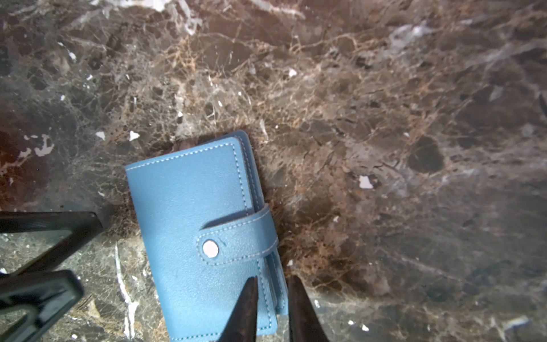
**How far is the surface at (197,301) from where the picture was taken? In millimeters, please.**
111 millimeters.

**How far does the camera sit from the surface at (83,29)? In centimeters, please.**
13.0 centimeters.

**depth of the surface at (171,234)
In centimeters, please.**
11.1 centimeters.

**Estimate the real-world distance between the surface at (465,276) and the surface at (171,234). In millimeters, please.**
158 millimeters.

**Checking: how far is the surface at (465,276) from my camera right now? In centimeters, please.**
9.8 centimeters.

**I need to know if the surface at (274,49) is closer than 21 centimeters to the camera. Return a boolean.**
True

